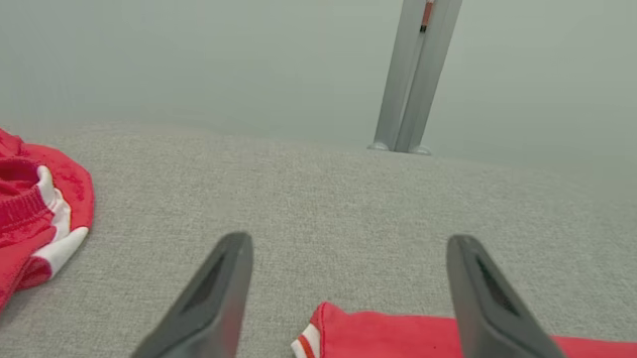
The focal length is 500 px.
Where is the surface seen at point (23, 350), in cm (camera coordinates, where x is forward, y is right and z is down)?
(21.6, -13.2, 7.7)

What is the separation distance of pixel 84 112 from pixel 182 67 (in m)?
0.16

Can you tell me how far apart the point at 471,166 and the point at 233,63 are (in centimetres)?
38.4

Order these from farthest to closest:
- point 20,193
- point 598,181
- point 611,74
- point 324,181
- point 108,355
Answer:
point 611,74 > point 598,181 > point 324,181 > point 20,193 > point 108,355

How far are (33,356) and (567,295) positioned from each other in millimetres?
292

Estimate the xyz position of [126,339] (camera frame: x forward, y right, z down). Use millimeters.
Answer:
(227, -90, 75)

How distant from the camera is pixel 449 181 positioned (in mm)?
416

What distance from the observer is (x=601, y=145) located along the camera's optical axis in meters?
0.80

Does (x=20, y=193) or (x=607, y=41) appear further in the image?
(x=607, y=41)

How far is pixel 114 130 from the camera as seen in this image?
1.394ft

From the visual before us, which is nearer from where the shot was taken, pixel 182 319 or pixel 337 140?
pixel 182 319

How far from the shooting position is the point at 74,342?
0.22 meters

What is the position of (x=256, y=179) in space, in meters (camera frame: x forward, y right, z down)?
(0.370, -0.045, 0.000)

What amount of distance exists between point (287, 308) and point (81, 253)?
0.12 meters

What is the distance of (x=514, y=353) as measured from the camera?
0.07 meters

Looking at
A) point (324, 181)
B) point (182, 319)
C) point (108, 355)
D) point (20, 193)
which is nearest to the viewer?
point (182, 319)

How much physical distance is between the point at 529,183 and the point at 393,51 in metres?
0.33

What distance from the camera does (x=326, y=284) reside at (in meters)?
0.27

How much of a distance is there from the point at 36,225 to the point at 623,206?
44.8 cm

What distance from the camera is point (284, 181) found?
0.37 m

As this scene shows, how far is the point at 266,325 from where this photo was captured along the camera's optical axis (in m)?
0.24

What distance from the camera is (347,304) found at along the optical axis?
0.26 m

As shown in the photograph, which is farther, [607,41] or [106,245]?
[607,41]
